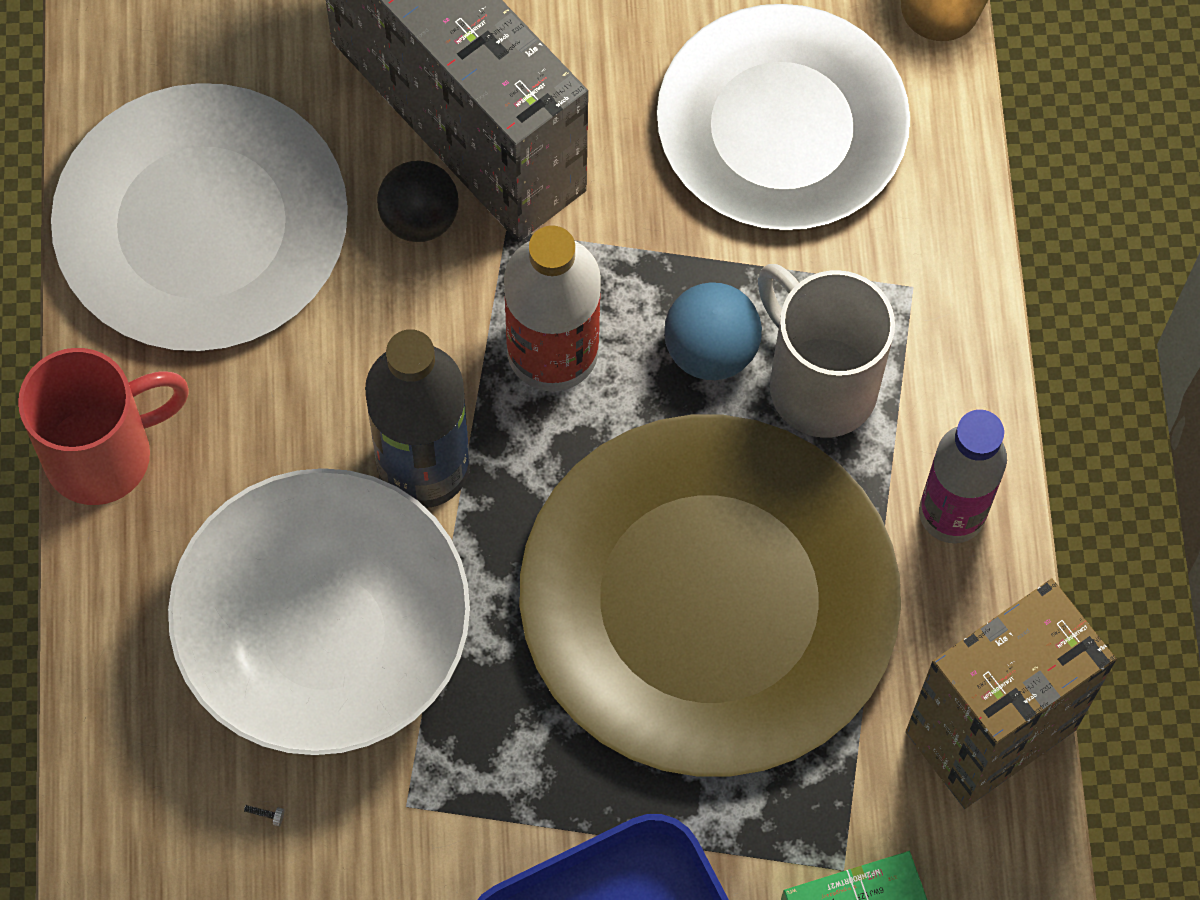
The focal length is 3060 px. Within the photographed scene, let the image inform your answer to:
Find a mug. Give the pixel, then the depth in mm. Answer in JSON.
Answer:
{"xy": [85, 413], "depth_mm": 2095}

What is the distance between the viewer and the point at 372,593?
205.0 centimetres

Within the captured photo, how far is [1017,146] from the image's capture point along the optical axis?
310.0 cm

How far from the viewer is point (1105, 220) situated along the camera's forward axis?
10.076 feet

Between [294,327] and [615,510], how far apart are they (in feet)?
0.859

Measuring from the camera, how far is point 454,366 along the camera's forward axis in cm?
195.9

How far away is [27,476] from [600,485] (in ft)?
3.435

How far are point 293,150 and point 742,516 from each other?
414 mm

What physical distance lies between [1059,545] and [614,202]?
0.934 m

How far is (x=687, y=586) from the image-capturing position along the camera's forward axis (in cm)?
205.4

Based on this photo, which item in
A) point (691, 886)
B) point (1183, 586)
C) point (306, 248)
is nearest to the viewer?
point (691, 886)

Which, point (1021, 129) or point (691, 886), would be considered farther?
point (1021, 129)

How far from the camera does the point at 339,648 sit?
6.680 feet

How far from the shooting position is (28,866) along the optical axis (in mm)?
2820

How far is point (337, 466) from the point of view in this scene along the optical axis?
6.848 ft

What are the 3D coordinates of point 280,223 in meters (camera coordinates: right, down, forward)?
(-0.224, -0.159, 2.148)

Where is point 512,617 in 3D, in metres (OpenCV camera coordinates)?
(-0.059, 0.112, 2.049)
